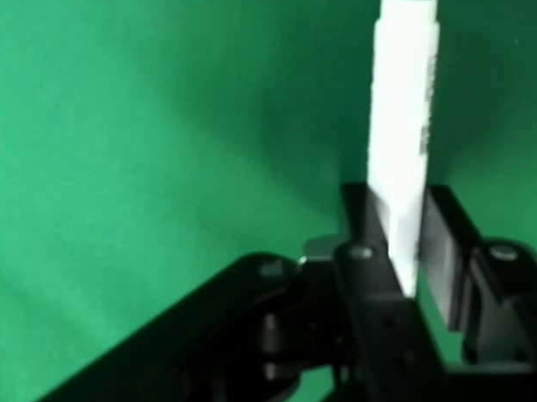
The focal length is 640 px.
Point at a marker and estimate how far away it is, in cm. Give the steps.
Pixel: (407, 28)
Endpoints: (369, 141), (427, 146)
Apparent size = sqrt((427 - 369)**2 + (146 - 141)**2) = 58 px
True size ~ 1.4 cm
Depth = focal length * true size / apparent size = 640 * 1.4 / 58 = 15.4 cm
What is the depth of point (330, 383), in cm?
21.0
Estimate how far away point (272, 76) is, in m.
0.167
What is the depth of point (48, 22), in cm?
15.9
